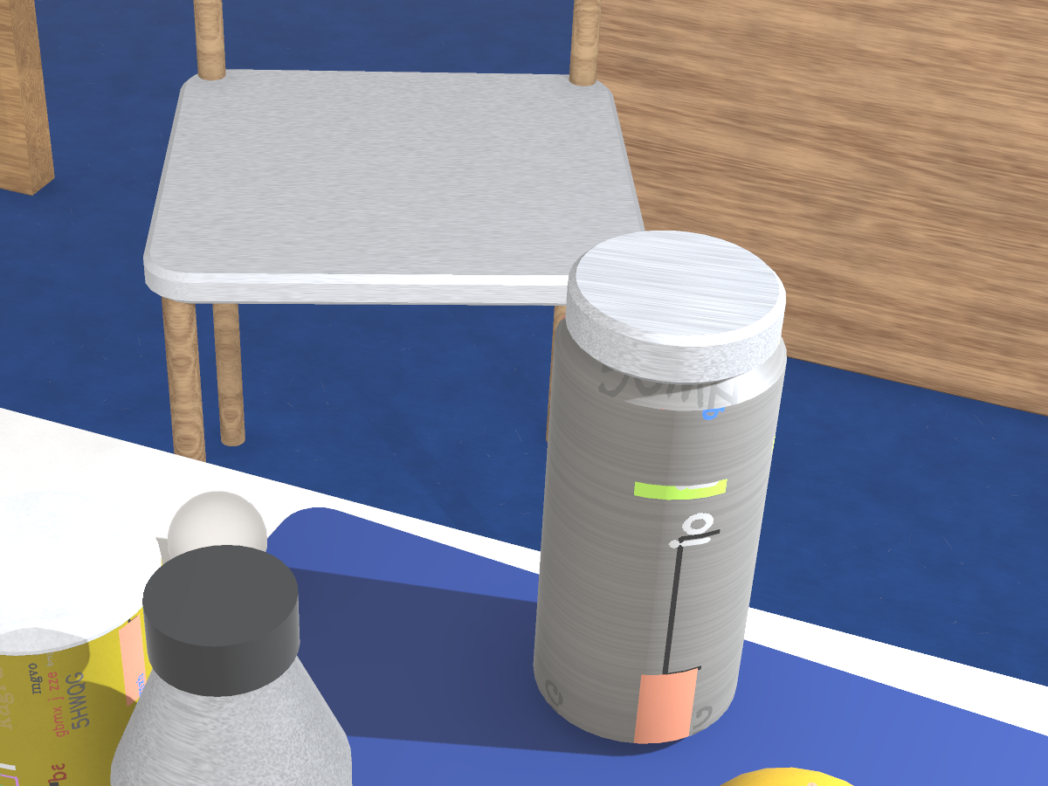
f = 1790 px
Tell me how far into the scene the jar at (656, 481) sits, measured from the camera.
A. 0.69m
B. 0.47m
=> B.
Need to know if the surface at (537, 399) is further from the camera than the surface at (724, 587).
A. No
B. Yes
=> B.
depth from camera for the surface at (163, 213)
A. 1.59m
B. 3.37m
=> A.
